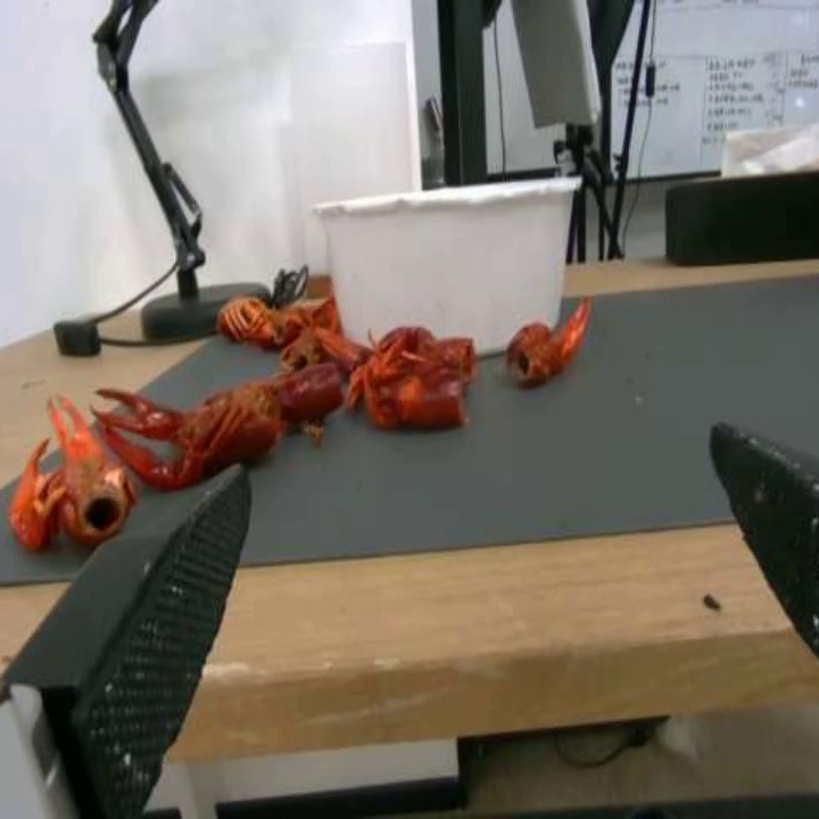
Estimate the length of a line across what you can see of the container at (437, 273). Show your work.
True size ≈ 17.6 cm
Endpoints: (334, 283), (563, 262)
Apparent size = sqrt((563 - 334)^2 + (283 - 262)^2) = 230 px
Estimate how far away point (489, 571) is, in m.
0.196
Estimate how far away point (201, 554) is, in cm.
9.8
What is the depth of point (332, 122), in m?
0.693
